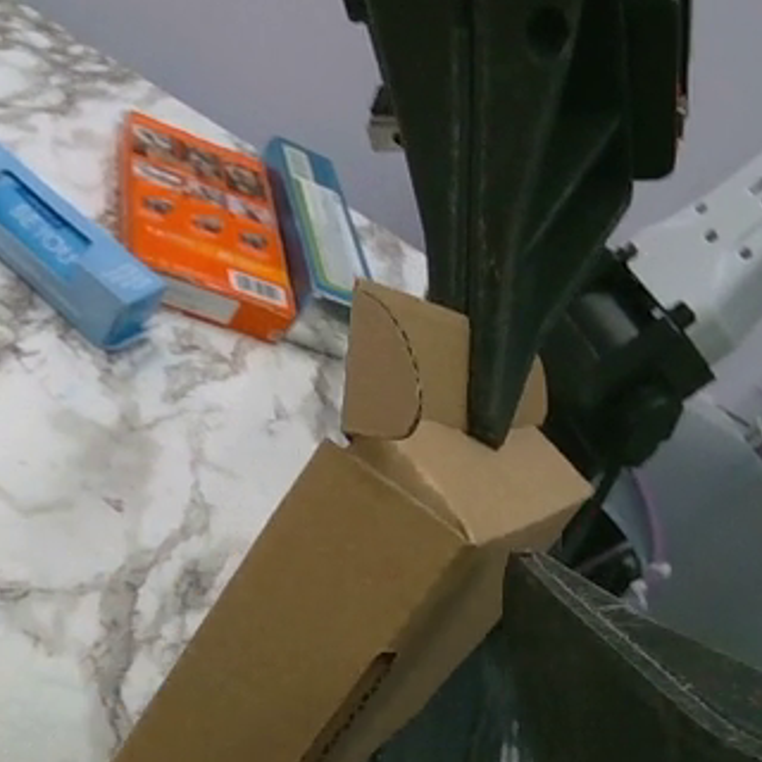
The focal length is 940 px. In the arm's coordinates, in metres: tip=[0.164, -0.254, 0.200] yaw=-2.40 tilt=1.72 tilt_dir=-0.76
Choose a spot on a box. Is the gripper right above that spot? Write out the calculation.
Box: pixel (367, 586)
Where the gripper would land: (242, 571)
Offset right in the picture ≈ 0.014 m
Offset up in the picture ≈ -0.010 m
Picture right, in the arm's axes = (cos(yaw), sin(yaw)) = (cos(-2.40), sin(-2.40)) = (-0.737, -0.675)
Picture up, in the arm's axes = (-sin(yaw), cos(yaw)) = (0.675, -0.737)
Move = offset right · picture right + offset up · picture up = 0.014 · (-0.737, -0.675) + (-0.010) · (0.675, -0.737) = (-0.017, -0.002) m
Goal = tip + move = (0.164, -0.254) + (-0.017, -0.002) = (0.147, -0.256) m
Length of the move = √((-0.017)² + (-0.002)²) = 0.017 m
Lined up (within 0.02 m)? 0.017 < 0.02, so yes
